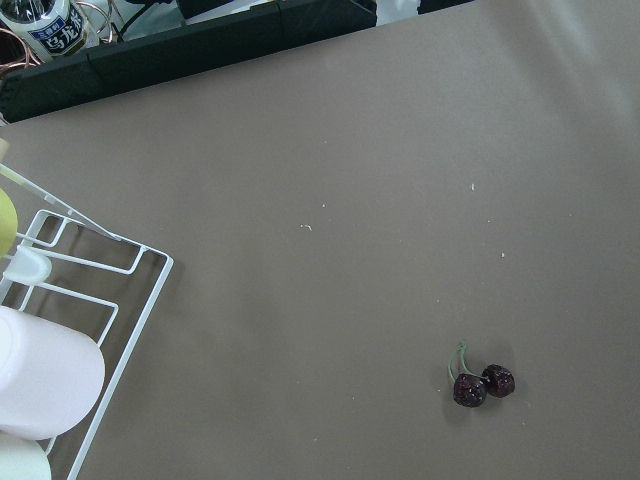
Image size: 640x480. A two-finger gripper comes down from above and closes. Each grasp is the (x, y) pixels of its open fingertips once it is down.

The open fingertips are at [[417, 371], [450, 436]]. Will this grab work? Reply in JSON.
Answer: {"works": false, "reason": "misses"}

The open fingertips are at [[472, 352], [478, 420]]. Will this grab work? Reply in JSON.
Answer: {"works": true}

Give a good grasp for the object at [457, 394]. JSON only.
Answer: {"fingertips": [[468, 359], [489, 413]]}

